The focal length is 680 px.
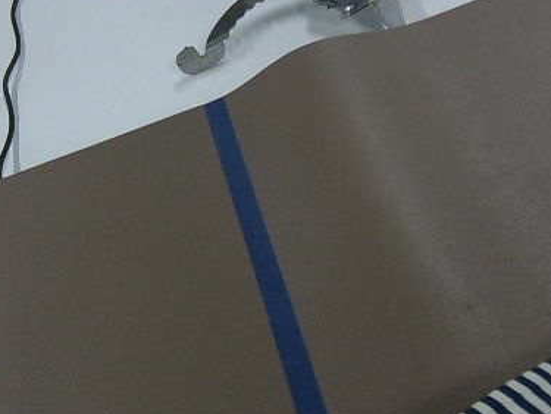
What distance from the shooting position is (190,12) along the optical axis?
0.508 meters

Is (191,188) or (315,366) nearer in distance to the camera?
(315,366)

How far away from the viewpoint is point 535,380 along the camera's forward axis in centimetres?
21.2

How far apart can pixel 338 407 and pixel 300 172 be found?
97 millimetres

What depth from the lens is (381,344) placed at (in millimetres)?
237

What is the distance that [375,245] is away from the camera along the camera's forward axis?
257 millimetres

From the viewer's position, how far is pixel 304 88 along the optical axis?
0.302m

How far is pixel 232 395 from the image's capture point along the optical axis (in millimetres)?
240

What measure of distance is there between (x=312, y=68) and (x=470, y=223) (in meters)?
0.102

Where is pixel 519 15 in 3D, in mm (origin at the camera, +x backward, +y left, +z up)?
(-298, -105, 83)

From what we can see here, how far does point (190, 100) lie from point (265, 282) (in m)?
0.234

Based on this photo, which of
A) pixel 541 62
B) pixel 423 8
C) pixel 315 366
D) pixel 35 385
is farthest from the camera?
pixel 423 8

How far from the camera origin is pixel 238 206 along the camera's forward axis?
28.0 cm

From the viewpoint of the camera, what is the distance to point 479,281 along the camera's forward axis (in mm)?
241

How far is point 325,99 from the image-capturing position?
0.297 metres

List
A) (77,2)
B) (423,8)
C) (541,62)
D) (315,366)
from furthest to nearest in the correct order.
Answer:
(77,2), (423,8), (541,62), (315,366)

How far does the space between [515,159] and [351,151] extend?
6.2cm

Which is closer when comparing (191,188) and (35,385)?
(35,385)

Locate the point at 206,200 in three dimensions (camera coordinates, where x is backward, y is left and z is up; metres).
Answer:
(-0.285, 0.029, 0.003)

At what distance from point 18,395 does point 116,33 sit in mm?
329

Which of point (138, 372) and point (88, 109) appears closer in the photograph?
point (138, 372)

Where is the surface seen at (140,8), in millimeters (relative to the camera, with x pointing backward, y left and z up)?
(-523, 104, 154)

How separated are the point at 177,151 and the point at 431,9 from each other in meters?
0.240
